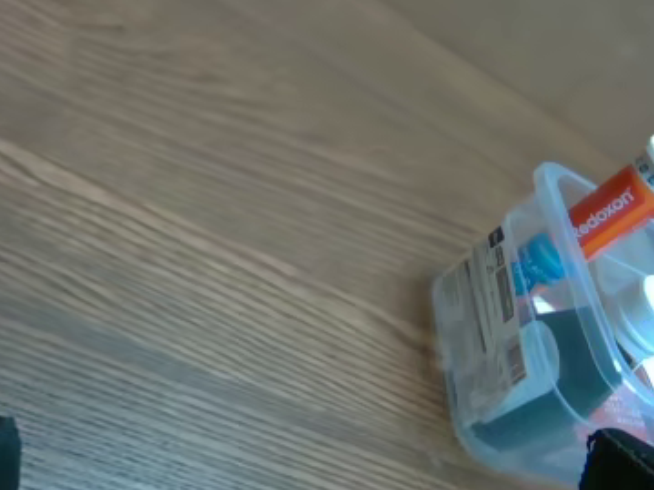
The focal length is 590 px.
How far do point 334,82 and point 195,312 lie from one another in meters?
0.238

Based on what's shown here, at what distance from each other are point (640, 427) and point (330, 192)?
197 millimetres

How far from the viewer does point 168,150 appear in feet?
0.978

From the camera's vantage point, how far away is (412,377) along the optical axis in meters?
0.305

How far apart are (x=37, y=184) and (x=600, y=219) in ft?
0.845

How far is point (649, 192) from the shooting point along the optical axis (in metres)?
0.272

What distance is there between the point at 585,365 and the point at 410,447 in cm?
8.9

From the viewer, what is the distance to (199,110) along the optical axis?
1.078 feet

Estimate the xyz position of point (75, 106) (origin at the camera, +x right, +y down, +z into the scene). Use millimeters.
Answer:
(-121, -67, 279)

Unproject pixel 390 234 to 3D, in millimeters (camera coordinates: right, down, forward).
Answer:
(39, -7, 366)

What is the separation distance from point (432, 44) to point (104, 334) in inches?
18.29

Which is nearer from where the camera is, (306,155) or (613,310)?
(613,310)

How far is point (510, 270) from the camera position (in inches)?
11.40

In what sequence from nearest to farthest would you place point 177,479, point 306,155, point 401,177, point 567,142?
point 177,479 < point 306,155 < point 401,177 < point 567,142

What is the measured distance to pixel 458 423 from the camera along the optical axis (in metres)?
0.298

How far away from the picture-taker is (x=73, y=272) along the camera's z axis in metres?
0.230

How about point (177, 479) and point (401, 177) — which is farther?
point (401, 177)

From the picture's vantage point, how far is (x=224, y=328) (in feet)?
0.842

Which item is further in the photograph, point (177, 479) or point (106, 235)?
point (106, 235)

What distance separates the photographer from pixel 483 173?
48.4cm

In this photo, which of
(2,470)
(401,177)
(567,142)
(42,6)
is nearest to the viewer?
(2,470)

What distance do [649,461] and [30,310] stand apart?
0.201m

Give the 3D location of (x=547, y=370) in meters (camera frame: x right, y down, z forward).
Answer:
(0.092, 0.053, 0.252)
